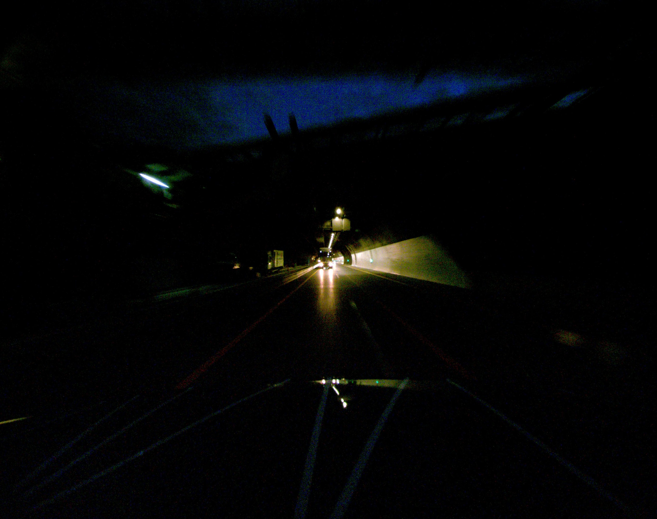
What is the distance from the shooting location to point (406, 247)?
62.7 ft

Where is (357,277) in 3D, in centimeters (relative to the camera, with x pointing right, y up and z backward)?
(245, -140, -2064)

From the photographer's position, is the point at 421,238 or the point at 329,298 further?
the point at 421,238

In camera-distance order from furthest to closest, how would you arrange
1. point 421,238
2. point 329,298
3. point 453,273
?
point 421,238, point 453,273, point 329,298

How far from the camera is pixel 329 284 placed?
15415 mm

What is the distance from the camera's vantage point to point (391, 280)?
55.6 ft

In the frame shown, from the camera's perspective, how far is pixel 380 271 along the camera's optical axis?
27.1m

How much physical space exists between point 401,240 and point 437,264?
6077 mm

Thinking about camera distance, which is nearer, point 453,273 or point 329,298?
point 329,298

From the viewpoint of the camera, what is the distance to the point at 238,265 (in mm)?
18323

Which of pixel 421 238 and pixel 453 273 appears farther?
pixel 421 238

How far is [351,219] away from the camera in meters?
29.1

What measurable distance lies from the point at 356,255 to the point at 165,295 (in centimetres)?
4391

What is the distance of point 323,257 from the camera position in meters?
44.6

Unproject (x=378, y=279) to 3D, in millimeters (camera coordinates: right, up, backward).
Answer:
(3769, -1382, -17856)

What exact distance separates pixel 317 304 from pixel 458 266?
7.48 m

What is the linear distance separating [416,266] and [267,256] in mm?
16815

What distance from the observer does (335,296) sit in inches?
422

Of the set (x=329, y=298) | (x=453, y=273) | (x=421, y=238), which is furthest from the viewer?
(x=421, y=238)

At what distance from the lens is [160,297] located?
11688mm

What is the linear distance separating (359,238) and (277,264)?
14.2m

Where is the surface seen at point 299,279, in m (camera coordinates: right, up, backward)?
(-2.64, -1.54, -20.28)

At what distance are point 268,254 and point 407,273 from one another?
1610 centimetres
